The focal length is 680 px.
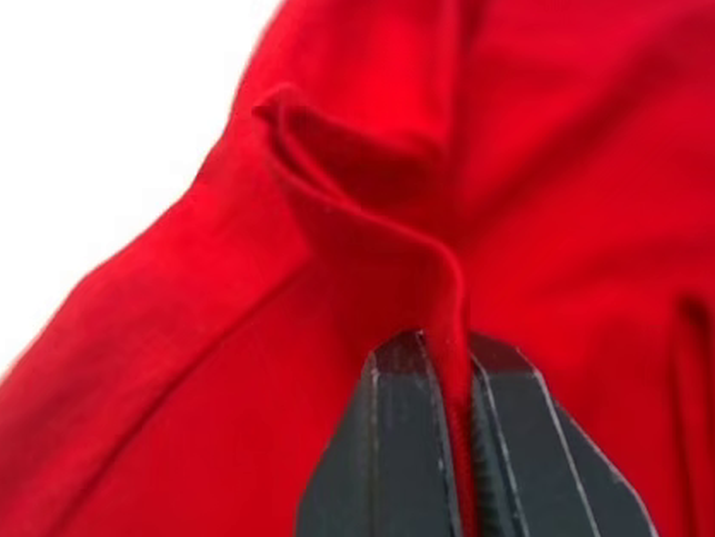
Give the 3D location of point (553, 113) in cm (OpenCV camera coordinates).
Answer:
(3.9, -3.1, 13.4)

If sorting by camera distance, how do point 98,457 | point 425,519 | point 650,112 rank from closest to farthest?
point 425,519, point 98,457, point 650,112

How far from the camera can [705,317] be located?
0.12m

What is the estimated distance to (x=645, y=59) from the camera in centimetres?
14.9

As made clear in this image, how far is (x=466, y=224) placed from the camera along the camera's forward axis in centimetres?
11.6

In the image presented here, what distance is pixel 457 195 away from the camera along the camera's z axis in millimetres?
120

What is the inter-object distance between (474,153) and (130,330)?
0.227 feet

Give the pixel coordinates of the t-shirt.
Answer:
(380,228)

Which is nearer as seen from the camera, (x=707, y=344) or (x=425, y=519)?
(x=425, y=519)

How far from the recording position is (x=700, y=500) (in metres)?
0.10

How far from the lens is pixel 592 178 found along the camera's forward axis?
0.432 feet

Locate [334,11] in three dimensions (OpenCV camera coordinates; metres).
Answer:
(-0.005, -0.055, 0.145)

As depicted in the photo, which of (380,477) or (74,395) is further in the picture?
(74,395)

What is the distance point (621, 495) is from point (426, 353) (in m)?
0.03

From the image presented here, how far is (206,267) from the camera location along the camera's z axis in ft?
0.37

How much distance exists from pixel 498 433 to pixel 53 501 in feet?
0.22

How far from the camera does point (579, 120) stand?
135 mm
